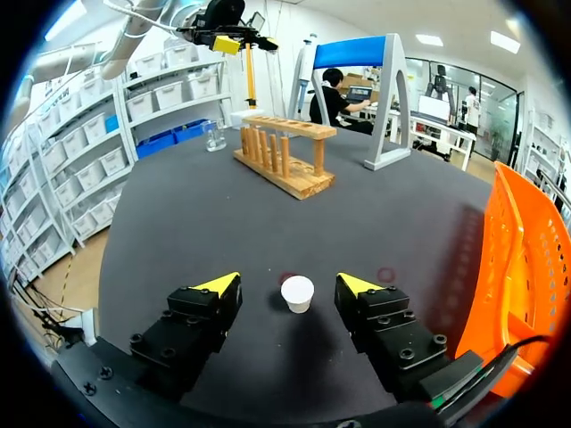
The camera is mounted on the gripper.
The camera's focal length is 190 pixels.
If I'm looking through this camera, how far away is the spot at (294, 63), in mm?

Approximately 2346 millimetres.

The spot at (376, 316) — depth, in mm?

Approximately 62 millimetres.

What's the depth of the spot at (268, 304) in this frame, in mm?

Approximately 134 millimetres.

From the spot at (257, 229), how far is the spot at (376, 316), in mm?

Approximately 163 millimetres.

